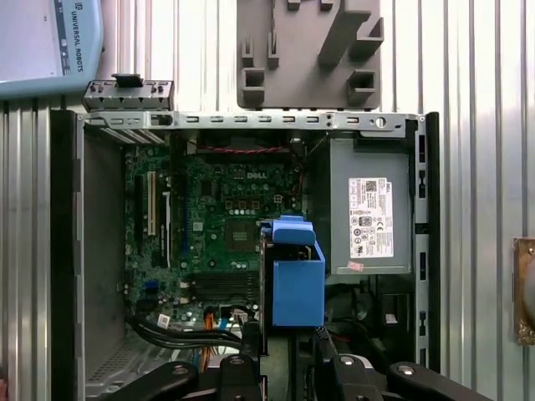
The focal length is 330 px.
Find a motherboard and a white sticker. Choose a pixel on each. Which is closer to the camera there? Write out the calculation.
Motherboard: at (196, 206), depth ≈ 45.5 cm
White sticker: at (370, 194), depth ≈ 32.1 cm
Compare the depths: 32.1 < 45.5
Closer: white sticker
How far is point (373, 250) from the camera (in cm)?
32.0
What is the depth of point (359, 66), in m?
0.475
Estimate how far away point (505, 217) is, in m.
0.486
